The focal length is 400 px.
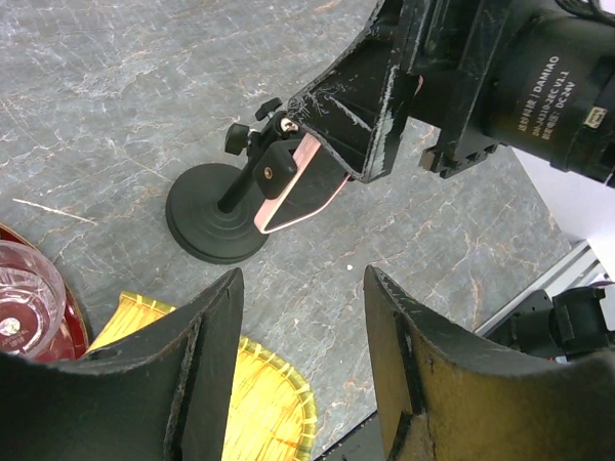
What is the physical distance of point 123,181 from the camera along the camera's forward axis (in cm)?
39.8

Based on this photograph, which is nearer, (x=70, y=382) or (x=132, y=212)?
(x=70, y=382)

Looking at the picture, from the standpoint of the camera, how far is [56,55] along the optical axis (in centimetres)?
41.2

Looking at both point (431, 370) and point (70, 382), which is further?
point (431, 370)

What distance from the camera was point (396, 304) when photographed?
0.347 feet

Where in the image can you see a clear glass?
(5, 298)

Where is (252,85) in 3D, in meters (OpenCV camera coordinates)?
(-0.071, -0.187, 0.517)

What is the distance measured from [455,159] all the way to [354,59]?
0.065 metres

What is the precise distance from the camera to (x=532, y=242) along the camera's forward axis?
67.1 cm

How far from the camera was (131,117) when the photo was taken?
1.397 feet

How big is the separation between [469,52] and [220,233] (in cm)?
30.3

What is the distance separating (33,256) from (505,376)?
0.323 m

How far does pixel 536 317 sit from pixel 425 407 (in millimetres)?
543

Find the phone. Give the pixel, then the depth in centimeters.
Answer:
(304, 189), 28.6 centimeters

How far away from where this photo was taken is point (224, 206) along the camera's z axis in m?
0.408

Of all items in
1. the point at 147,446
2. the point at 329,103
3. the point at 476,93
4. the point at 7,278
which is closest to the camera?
the point at 147,446

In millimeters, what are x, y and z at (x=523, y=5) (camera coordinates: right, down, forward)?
(81, -84, 148)

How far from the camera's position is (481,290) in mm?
573

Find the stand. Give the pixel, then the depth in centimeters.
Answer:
[215,224], 40.8 centimeters

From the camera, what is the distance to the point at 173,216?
0.394 meters
